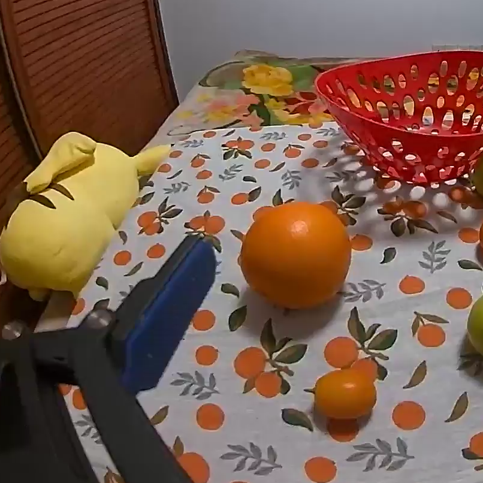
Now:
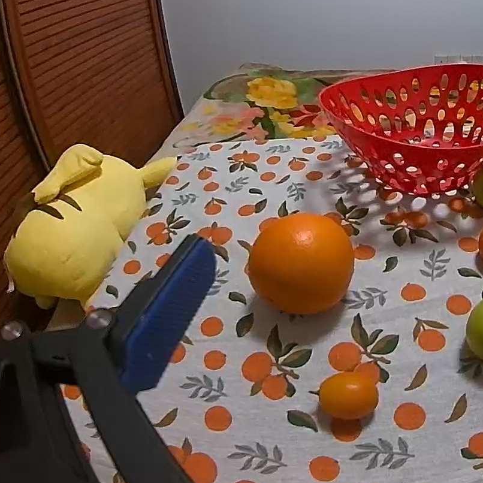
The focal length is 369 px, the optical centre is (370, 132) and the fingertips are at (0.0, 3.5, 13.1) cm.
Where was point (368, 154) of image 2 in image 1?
[366, 141]
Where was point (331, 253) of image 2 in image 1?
[327, 245]
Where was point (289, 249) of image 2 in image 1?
[284, 240]
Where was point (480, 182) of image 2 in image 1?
[481, 171]
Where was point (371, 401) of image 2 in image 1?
[368, 400]
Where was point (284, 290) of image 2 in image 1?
[279, 283]
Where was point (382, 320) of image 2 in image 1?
[379, 314]
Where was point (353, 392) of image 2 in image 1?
[350, 391]
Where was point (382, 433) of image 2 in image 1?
[380, 433]
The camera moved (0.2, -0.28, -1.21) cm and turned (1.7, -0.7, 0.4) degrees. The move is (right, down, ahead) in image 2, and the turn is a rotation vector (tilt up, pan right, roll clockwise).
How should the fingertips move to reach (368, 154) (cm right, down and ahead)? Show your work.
Match in image 1: (366, 141)
Lens distortion: small
Without the rotation = (366, 141) rotated by (-1.7, 0.7, -0.4) degrees = (371, 152)
Parallax in x = 371 - 368 = 3 px, too small to triangulate
Estimated depth ≈ 36.1 cm
Right of the camera = (x - centre x) * depth / focal length = (368 - 370) * 36.1 / 369 = -0.2 cm
Down from the camera = (y - centre y) * depth / focal length = (154 - 132) * 36.1 / 369 = 2.2 cm
Offset = (right, down, depth) - fingertips = (-0.2, 2.2, 36.1) - (0.0, 3.5, 13.1) = (-0.2, -1.3, 23.0) cm
Between the fingers? no
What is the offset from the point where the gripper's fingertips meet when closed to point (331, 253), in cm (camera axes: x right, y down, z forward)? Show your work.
Match in image 1: (327, 245)
Lens distortion: small
Without the rotation = (327, 245) rotated by (-1.7, 0.7, -0.4) degrees = (332, 257)
Parallax in y = 257 - 253 = 4 px, too small to triangulate
Estimated depth ≈ 25.5 cm
Right of the camera ≈ -2.8 cm
Down from the camera ≈ 8.7 cm
Offset = (right, down, depth) - fingertips = (-2.8, 8.7, 25.5) - (0.0, 3.5, 13.1) = (-2.8, 5.2, 12.4) cm
Between the fingers? no
